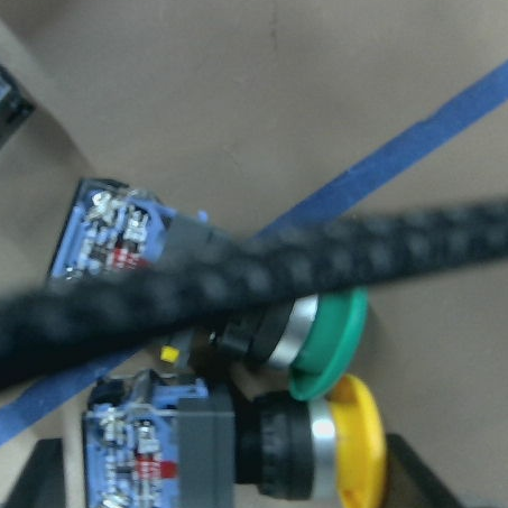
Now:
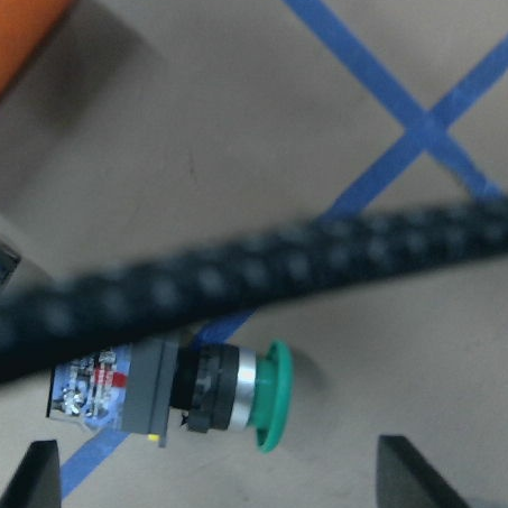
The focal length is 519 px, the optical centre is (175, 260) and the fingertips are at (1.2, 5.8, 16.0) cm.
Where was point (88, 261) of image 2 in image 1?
[123, 127]
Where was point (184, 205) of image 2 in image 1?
[254, 81]
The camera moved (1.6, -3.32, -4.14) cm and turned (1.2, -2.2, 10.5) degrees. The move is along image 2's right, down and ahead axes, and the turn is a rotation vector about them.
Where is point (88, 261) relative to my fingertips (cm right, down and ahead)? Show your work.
Same point in image 1: (123, 127)
Lens distortion: small
Without the rotation = (123, 127) rotated by (-1.2, 2.2, -10.5) degrees = (121, 149)
Disparity in y = 149 − 261 = -112 px
Pixels from centre = 149 − 260 = -111 px
Depth = (focal length × move down − pixels from centre × move ahead) / disparity = (519 × (-3.32) − (-111) × (-4.14)) / (-112) = (-1723.08 − 459.54) / (-112) = -2182.62 / (-112) = 19.5 cm
Right of the camera = (x − centre x) × depth / focal length = (88 − 175) × 19.5 / 519 = -3.3 cm
Down from the camera = (y − centre y) × depth / focal length = (261 − 260) × 19.5 / 519 = 0.0 cm
Offset = (right, down, depth) − fingertips = (-3.3, 0.0, 19.5) − (1.2, 5.8, 16.0) = (-4.5, -5.8, 3.5) cm
If I closed now, would that point be between the fingertips? no
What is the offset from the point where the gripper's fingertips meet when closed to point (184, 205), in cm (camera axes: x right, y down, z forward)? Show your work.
Same point in image 1: (254, 81)
Lens distortion: small
Without the rotation = (254, 81) rotated by (-1.2, 2.2, -10.5) degrees = (241, 79)
Disparity in y = 79 − 205 = -126 px
Pixels from centre = 79 − 260 = -181 px
Depth = (focal length × move down − pixels from centre × move ahead) / disparity = (519 × (-3.32) − (-181) × (-4.14)) / (-126) = (-1723.08 − 749.34) / (-126) = -2472.42 / (-126) = 19.6 cm
Right of the camera = (x − centre x) × depth / focal length = (184 − 175) × 19.6 / 519 = 0.3 cm
Down from the camera = (y − centre y) × depth / focal length = (205 − 260) × 19.6 / 519 = -2.1 cm
Offset = (right, down, depth) − fingertips = (0.3, -2.1, 19.6) − (1.2, 5.8, 16.0) = (-0.9, -7.9, 3.6) cm
If I closed now, would that point be between the fingertips? no
